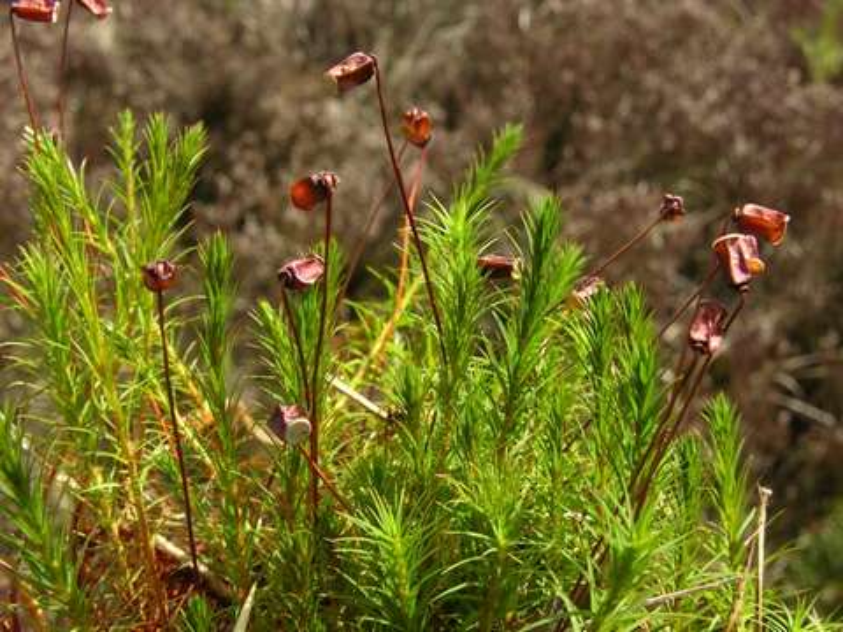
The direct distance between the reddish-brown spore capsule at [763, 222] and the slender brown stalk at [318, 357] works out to four centimetres.
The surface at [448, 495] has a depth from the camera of seventeen centimetres.
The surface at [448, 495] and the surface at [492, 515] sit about one centimetre from each other.
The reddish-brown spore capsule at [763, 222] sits seventeen centimetres from the camera.
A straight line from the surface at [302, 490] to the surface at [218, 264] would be two centimetres long.
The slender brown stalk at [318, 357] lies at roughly sixteen centimetres from the camera.
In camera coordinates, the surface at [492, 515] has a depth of sixteen centimetres.
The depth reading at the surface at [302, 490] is seventeen centimetres.
